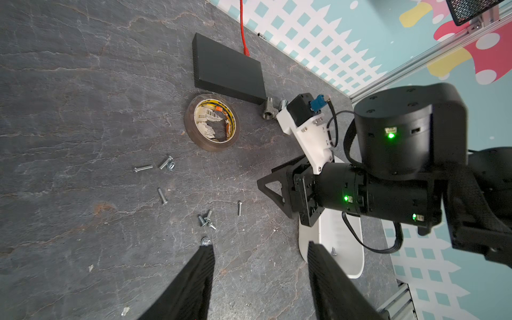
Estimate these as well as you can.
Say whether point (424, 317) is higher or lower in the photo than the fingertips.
Lower.
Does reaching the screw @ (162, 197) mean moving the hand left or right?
Left.
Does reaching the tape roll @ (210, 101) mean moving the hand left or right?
Left.
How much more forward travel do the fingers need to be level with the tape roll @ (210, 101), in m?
About 0.272 meters.
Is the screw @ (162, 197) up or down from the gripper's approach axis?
Down.
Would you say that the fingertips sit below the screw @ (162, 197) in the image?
Yes.
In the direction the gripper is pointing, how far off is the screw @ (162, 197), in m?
About 0.137 meters.
